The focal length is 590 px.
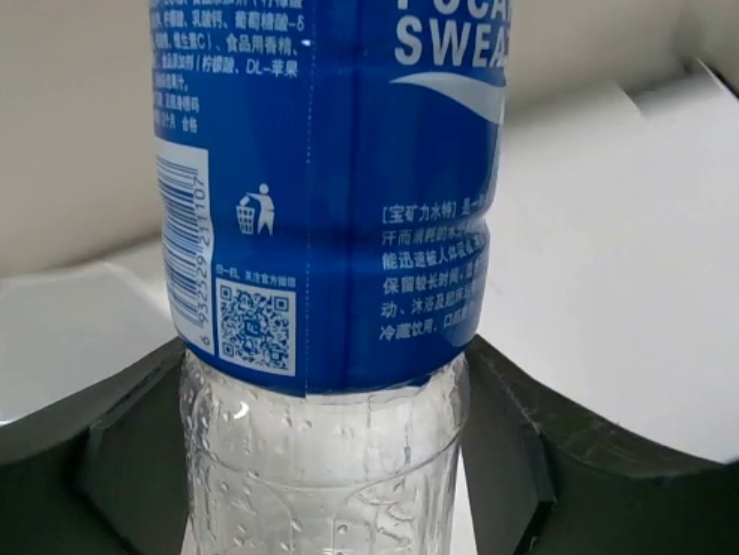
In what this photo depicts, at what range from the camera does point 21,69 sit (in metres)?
0.54

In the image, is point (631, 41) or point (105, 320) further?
point (631, 41)

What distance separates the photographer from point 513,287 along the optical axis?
25.66 inches

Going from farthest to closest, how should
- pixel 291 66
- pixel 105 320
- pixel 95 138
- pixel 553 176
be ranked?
pixel 553 176 → pixel 95 138 → pixel 105 320 → pixel 291 66

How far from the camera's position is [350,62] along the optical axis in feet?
0.24

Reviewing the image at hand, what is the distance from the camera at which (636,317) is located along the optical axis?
614 millimetres

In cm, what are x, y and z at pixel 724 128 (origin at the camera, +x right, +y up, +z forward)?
(42.9, 18.0, 71.4)

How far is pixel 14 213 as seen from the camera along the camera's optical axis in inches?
26.60

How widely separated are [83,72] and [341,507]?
588 millimetres

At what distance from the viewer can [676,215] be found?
666 millimetres

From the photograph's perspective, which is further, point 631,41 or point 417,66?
point 631,41

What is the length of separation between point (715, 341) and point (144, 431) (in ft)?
2.08

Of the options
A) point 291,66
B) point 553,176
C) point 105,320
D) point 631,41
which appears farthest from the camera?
point 631,41

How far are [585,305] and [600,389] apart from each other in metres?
0.09

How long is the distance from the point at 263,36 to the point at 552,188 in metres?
0.68

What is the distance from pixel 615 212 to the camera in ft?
2.23

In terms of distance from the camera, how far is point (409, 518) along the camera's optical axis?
0.10m

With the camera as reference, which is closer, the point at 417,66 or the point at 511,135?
the point at 417,66

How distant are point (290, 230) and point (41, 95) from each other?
603 mm

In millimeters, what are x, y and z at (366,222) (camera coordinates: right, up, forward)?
(0, 7, 80)

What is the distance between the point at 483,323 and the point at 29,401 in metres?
0.43

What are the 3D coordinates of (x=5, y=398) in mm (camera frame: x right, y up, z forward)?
(-279, -92, 439)

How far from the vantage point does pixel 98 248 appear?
777mm
